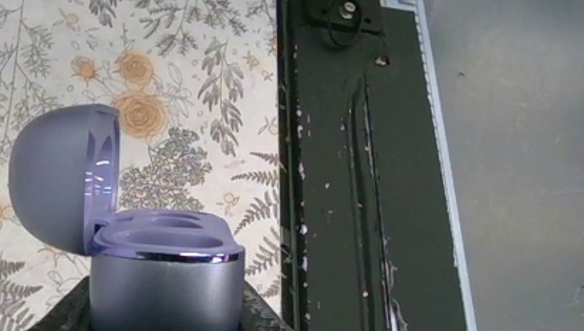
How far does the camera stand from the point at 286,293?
1.369ft

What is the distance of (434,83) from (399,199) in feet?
0.42

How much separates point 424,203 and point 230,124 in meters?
0.16

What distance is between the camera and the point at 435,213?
0.49m

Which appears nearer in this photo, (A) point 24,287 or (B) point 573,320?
(A) point 24,287

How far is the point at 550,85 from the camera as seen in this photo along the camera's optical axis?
2.008 ft

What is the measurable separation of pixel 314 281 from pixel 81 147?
34.4 centimetres

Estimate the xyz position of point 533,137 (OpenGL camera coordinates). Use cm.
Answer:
(20.1, 2.2, -57.1)

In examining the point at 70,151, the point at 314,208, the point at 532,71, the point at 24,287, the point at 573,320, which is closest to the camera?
the point at 70,151

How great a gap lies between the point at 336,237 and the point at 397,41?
0.677ft

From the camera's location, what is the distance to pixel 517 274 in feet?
1.62

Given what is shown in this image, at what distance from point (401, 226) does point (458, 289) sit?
6.0 centimetres

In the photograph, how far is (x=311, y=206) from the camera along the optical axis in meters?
0.46

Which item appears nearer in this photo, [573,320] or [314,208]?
[314,208]

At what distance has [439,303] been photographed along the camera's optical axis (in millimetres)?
454

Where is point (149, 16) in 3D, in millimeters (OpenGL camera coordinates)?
(-115, 120, -490)

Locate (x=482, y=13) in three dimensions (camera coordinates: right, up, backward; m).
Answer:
(0.173, 0.141, -0.629)

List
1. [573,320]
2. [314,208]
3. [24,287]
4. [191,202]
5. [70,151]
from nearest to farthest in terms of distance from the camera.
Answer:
[70,151] → [24,287] → [191,202] → [314,208] → [573,320]

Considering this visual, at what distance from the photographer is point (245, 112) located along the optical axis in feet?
1.57

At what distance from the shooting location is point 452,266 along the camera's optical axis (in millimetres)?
474

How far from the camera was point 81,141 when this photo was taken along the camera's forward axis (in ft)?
0.32

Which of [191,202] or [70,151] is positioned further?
[191,202]

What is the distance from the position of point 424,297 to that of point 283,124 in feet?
0.56
